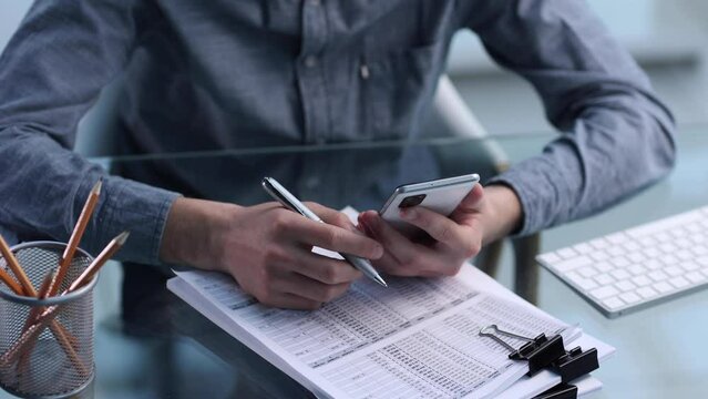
The white smartphone @ <427, 198> and the silver pen @ <313, 216> sit about 0.1 m from each other.
The white smartphone @ <427, 198> is at a depth of 1.2 m.
Looking through the camera, the wooden pencil @ <75, 237> is about 1.1 m away.
From the wooden pencil @ <75, 237> to the pen clip @ <279, 196> it is 0.2 m.
In camera coordinates, the surface at <64, 126> has a depth of 1.4 m.
